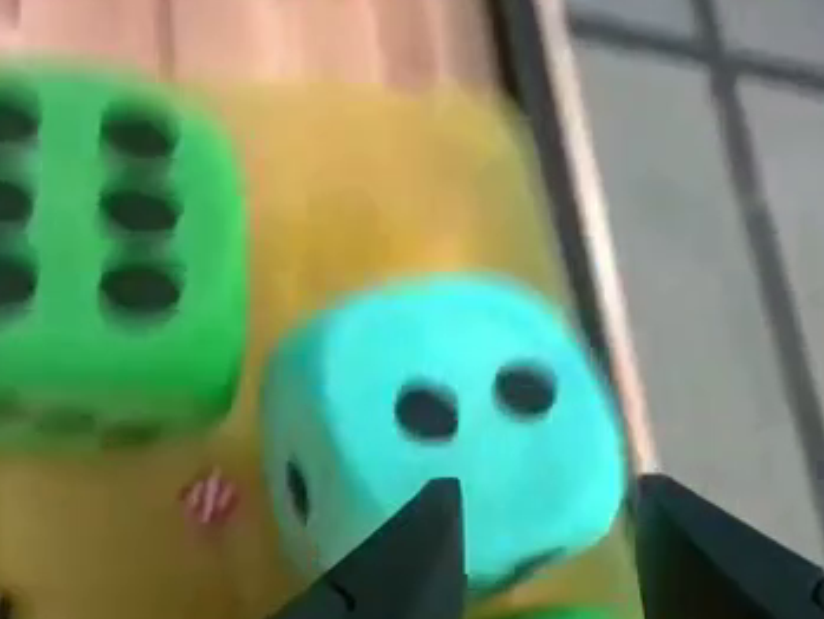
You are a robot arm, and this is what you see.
From the camera's viewpoint, on which side of the small blue die at (x=435, y=381) is the green die at (x=53, y=244) located: right or left? Format: JSON
=> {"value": "left"}
Is the green die at (x=53, y=244) inside a full-height crop that spans from the image's right edge to the gripper? Format: JSON
=> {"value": "no"}
Moving your eyes upward from the bottom of the picture, which do you hit first: the green die at (x=53, y=244) or the small blue die at (x=435, y=381)? Format: JSON
=> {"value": "the small blue die"}
